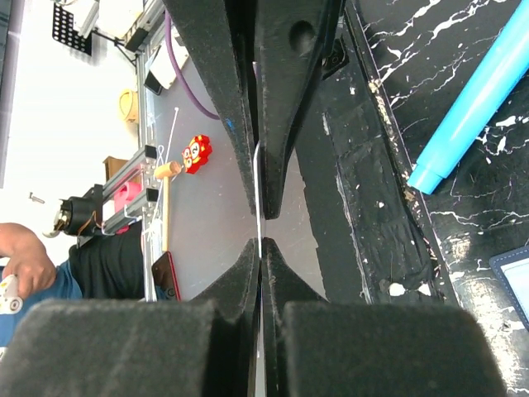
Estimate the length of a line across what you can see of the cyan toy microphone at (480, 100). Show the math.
True size ~ 3.3 cm
Edges: (463, 89), (496, 111)
Size in pixels = sqrt((496 - 463)**2 + (111 - 89)**2) = 40 px
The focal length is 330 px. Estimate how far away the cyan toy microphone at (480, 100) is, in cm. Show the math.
Depth = focal length * true size / size in pixels = 330 * 3.3 / 40 = 27.2 cm
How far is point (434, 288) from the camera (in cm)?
31.1
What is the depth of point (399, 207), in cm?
34.4
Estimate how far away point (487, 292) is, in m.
0.277
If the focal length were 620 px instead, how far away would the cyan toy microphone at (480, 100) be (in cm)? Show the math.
Depth = focal length * true size / size in pixels = 620 * 3.3 / 40 = 51.1 cm
